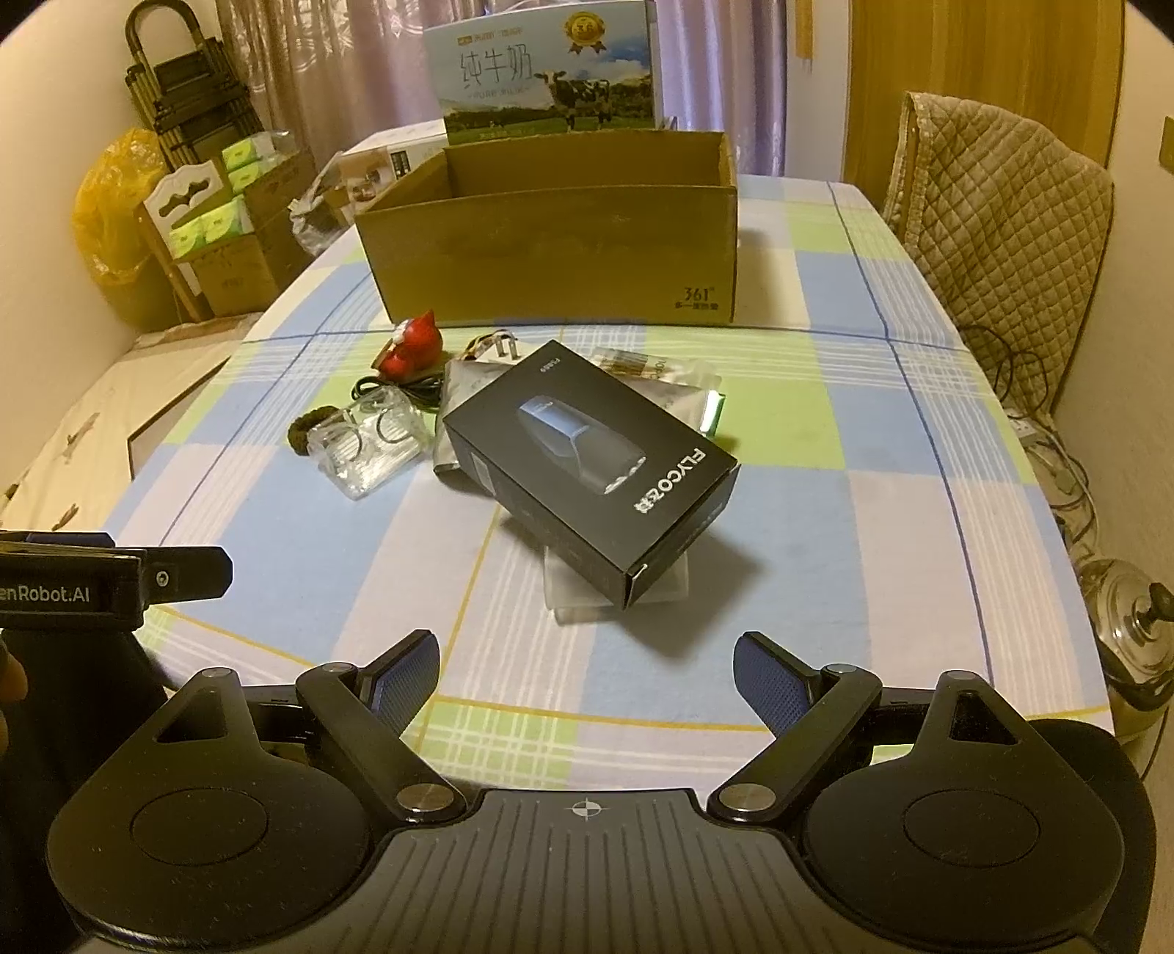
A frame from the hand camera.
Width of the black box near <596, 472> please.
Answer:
Measured across, the black box near <596, 472> comes to 8.6 centimeters.
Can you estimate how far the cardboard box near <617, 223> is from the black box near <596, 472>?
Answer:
Measured point to point, the black box near <596, 472> and the cardboard box near <617, 223> are 25.7 centimeters apart.
